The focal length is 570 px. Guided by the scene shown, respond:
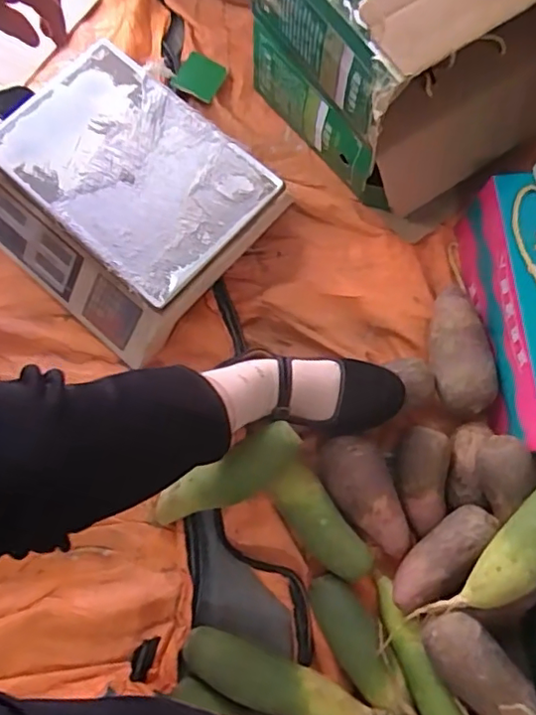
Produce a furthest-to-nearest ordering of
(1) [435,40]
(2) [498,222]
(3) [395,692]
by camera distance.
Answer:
(2) [498,222] > (3) [395,692] > (1) [435,40]

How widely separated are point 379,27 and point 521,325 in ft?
1.200

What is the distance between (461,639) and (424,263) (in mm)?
487

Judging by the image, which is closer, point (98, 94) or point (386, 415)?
point (386, 415)

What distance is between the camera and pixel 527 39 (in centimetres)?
74.3

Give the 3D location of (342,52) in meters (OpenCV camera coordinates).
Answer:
(0.082, -0.333, 0.608)

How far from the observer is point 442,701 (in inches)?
24.08

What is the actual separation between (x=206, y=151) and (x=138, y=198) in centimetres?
10.9

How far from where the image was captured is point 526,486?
24.32 inches

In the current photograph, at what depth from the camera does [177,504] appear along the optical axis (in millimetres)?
683

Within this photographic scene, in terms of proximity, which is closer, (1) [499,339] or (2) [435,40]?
(2) [435,40]

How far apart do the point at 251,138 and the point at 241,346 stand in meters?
0.335

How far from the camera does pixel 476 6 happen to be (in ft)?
1.864

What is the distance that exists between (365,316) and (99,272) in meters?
0.356

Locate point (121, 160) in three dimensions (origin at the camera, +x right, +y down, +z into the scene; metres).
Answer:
(-0.190, -0.257, 0.735)

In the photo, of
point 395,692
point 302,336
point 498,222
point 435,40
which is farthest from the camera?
point 302,336

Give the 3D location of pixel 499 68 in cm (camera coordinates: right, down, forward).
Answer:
(31.0, -38.7, 74.2)

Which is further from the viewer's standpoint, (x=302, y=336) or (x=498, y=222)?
(x=302, y=336)

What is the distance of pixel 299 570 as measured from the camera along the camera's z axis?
27.54 inches

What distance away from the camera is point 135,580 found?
0.708 m

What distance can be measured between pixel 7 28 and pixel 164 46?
1.477 ft

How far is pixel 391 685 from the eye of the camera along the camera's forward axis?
63.3 centimetres

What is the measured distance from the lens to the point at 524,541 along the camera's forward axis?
0.576 meters
